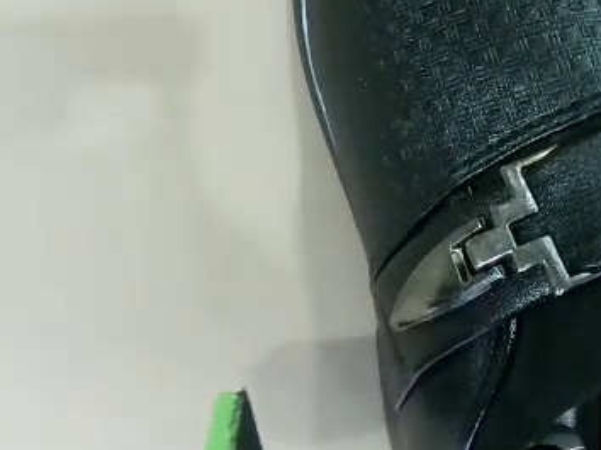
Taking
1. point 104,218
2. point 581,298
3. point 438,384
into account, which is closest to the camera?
point 581,298

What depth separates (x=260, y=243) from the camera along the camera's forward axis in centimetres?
16.4

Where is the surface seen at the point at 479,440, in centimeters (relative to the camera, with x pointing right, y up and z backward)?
(3.3, -4.0, -10.4)

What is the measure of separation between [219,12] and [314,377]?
0.108 meters

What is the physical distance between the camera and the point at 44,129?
0.141 m

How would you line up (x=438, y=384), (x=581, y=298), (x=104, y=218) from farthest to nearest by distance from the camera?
(x=104, y=218), (x=438, y=384), (x=581, y=298)

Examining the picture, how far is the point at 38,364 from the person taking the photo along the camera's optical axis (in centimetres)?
15.8

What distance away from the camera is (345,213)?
167 millimetres

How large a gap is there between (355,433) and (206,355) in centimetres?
5.9

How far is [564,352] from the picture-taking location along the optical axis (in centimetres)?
9.2

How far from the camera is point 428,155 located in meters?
0.113

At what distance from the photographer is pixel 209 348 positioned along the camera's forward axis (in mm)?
169

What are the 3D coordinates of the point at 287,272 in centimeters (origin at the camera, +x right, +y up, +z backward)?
(-0.4, -1.3, -16.8)

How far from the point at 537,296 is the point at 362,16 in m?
0.067

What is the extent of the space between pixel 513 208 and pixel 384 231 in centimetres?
3.3

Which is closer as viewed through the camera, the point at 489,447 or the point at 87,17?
the point at 489,447

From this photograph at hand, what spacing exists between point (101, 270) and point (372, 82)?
0.278ft

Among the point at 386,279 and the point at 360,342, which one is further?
the point at 360,342

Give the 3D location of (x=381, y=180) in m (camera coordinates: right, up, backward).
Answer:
(0.017, 0.009, -0.125)

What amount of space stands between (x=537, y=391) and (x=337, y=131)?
0.242ft

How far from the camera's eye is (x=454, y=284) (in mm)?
105

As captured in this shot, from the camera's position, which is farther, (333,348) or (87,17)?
(333,348)

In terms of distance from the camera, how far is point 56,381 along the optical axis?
16.0 cm
